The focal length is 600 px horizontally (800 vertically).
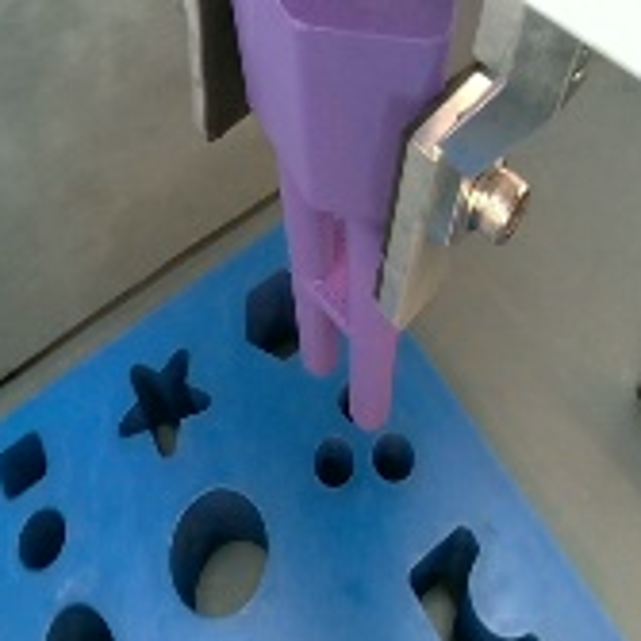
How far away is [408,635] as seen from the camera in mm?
241

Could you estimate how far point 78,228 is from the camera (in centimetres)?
36.5

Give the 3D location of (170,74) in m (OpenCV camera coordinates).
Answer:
(-0.096, -0.118, 0.375)

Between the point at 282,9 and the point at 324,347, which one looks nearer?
the point at 282,9

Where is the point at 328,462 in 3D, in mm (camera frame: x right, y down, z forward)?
(3, 51, 288)

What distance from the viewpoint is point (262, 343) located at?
1.151 ft

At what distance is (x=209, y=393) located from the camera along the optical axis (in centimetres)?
29.3

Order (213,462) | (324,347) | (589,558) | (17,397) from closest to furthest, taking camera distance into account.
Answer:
1. (324,347)
2. (213,462)
3. (589,558)
4. (17,397)

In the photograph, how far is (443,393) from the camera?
0.942ft

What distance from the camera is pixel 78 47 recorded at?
1.161 feet

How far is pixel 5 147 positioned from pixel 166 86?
0.334 ft

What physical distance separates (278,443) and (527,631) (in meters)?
0.118

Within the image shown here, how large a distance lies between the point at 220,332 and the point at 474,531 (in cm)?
14.1

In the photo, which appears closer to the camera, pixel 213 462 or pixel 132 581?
pixel 132 581

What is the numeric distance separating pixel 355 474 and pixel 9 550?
0.521ft

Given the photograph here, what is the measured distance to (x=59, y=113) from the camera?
0.353 meters

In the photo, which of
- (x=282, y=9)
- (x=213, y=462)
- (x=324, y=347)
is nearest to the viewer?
(x=282, y=9)

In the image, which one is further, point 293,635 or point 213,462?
point 213,462

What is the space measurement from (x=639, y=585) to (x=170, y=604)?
0.217 metres

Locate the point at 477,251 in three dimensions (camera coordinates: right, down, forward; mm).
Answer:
(98, -33, 387)

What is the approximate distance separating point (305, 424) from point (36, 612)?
0.436 ft

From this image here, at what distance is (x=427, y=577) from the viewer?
0.277 metres

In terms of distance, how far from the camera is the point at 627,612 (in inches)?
11.39
